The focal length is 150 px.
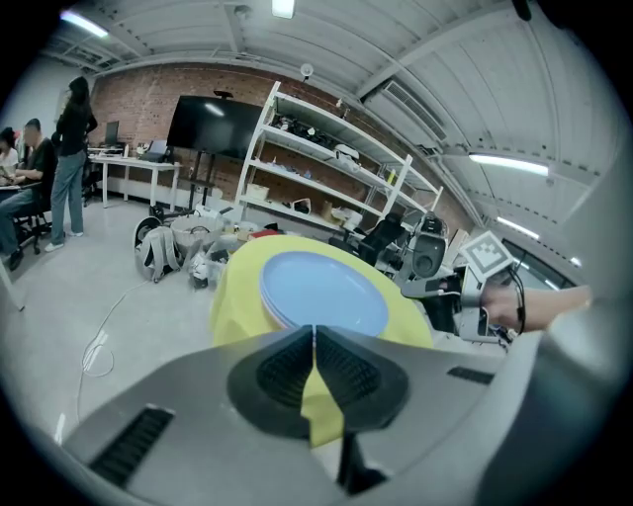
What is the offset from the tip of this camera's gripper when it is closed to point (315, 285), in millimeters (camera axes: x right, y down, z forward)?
(-7, 17, 209)

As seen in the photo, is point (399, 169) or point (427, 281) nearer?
point (427, 281)

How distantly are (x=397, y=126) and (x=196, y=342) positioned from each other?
358.8 cm

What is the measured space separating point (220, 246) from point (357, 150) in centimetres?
242.5

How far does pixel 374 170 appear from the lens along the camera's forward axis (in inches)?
92.03

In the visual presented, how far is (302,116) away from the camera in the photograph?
1.553 meters

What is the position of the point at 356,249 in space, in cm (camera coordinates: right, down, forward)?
(56.4, -4.2, 195.3)

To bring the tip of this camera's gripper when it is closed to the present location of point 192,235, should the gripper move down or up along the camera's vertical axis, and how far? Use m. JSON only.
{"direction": "up", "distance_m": 0.180}

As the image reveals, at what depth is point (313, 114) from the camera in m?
1.424

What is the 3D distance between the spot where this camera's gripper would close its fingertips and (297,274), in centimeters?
21.8

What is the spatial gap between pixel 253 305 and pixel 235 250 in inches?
48.78

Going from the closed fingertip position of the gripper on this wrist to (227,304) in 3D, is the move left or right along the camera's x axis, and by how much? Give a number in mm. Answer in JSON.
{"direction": "left", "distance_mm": 149}

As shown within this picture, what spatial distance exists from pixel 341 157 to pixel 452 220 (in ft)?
13.069

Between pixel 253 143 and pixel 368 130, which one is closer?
pixel 253 143

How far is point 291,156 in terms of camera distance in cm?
203.1

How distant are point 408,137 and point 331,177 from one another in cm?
165.1

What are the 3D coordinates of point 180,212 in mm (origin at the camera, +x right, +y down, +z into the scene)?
(-1918, -571, 1680)

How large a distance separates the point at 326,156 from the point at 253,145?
950mm

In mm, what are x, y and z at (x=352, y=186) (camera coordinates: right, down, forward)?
(661, -1153, 2418)

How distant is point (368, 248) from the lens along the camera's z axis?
1505 millimetres

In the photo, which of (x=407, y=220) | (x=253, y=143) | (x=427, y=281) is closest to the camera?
(x=427, y=281)

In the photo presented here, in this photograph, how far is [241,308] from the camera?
8.38 inches

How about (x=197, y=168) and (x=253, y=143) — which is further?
(x=197, y=168)

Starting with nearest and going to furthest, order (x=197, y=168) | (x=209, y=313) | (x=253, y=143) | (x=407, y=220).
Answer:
1. (x=209, y=313)
2. (x=253, y=143)
3. (x=197, y=168)
4. (x=407, y=220)

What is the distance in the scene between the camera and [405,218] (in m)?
2.800

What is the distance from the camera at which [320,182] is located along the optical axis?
7.506ft

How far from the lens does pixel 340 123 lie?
1409 mm
